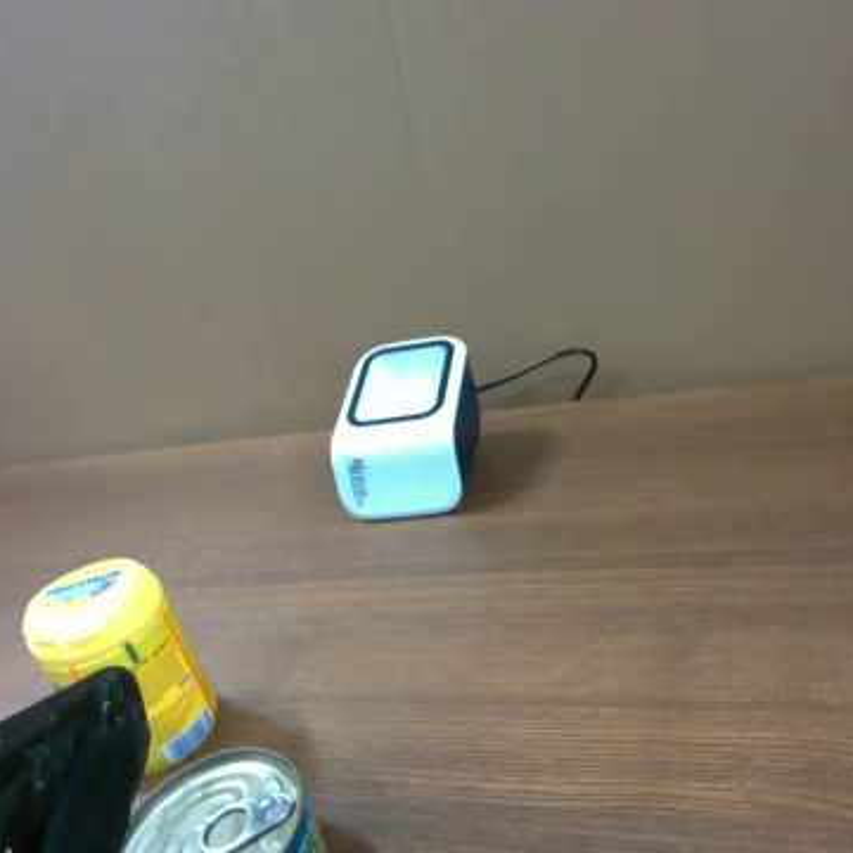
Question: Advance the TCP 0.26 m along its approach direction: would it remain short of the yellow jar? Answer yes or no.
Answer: no

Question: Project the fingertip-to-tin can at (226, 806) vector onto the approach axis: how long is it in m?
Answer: 0.134 m

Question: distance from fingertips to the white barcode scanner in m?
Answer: 0.439 m

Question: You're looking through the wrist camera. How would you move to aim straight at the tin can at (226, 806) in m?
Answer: 0.113 m left; 0.185 m down

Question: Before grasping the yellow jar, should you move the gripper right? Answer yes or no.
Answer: no

